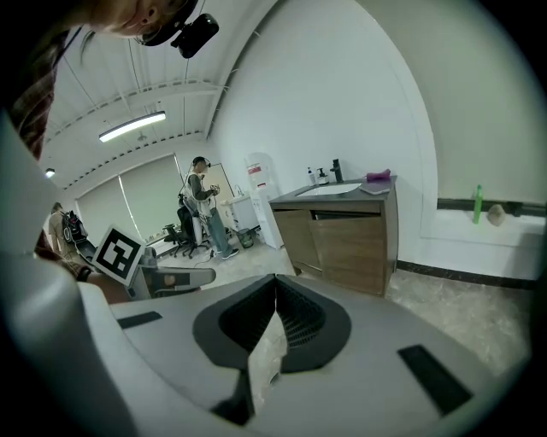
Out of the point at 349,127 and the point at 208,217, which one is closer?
the point at 349,127

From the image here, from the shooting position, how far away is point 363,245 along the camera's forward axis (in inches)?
20.72

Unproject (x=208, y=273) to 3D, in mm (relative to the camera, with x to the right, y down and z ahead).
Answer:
(-114, 99, 191)

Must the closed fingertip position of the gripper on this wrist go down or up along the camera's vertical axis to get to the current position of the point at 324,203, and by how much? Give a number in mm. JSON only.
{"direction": "up", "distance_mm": 109}

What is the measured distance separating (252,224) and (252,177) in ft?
3.212

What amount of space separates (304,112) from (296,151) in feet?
1.258

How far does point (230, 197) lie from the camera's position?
3.494m

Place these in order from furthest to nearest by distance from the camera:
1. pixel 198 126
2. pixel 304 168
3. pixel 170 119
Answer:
pixel 198 126 → pixel 170 119 → pixel 304 168

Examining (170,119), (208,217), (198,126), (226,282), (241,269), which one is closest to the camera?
(226,282)

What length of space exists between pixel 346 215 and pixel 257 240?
75.60 inches

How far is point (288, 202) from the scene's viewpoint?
0.854 meters

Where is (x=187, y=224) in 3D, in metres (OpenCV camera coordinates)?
(-1.643, 0.179, 2.125)

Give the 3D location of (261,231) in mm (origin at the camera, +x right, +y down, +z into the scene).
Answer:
(-212, 264, 1947)

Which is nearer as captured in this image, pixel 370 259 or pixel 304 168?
pixel 370 259

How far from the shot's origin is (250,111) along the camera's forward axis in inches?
57.90

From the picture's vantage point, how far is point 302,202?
748mm

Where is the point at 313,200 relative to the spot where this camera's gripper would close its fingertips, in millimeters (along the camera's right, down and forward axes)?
(210, -131, 574)

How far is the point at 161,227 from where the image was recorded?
2.960m

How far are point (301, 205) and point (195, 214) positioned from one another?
1.634 metres

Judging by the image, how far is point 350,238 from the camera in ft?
1.855

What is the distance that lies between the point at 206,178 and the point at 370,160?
354.2 centimetres

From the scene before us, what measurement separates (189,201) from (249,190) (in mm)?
1097

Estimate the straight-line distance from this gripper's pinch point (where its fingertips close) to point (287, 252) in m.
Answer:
1.067

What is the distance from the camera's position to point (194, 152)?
10.527 ft

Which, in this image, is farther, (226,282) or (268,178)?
(268,178)

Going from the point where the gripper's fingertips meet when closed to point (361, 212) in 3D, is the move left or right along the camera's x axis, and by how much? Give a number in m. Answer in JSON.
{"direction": "right", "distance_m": 0.384}

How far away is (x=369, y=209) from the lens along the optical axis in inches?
18.03
